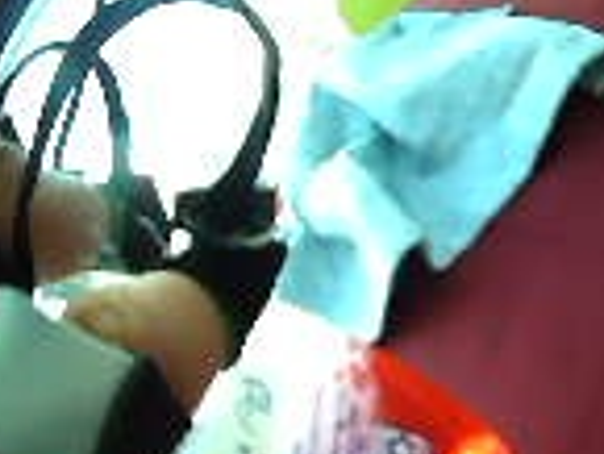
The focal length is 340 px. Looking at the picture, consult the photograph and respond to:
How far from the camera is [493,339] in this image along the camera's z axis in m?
0.132

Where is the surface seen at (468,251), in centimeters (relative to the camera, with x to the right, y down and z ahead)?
(8.6, 1.2, 16.4)

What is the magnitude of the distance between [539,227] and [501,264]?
1.04 inches

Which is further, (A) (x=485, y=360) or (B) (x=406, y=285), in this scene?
(B) (x=406, y=285)

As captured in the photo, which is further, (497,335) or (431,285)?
(431,285)

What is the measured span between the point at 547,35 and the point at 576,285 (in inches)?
4.99

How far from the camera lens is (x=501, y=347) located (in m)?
0.126

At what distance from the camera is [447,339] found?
0.516 feet

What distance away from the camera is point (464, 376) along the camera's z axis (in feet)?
0.459

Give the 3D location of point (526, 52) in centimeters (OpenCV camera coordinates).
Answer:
(9.7, -9.4, 13.3)

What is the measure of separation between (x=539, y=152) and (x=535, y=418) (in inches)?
5.21

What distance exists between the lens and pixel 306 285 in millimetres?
280

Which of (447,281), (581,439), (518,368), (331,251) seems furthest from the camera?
(331,251)

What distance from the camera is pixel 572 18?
0.149m

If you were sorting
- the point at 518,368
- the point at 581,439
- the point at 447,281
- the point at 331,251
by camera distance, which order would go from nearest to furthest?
1. the point at 581,439
2. the point at 518,368
3. the point at 447,281
4. the point at 331,251

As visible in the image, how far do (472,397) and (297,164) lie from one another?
0.259 metres

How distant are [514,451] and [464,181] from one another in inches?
5.99

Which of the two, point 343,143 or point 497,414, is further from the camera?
point 343,143

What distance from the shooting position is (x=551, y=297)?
0.366 ft

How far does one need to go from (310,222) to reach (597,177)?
19.5 centimetres

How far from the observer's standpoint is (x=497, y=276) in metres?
0.141

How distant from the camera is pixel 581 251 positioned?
105 mm

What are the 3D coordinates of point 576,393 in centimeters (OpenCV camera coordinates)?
(9.8, 6.4, 8.7)
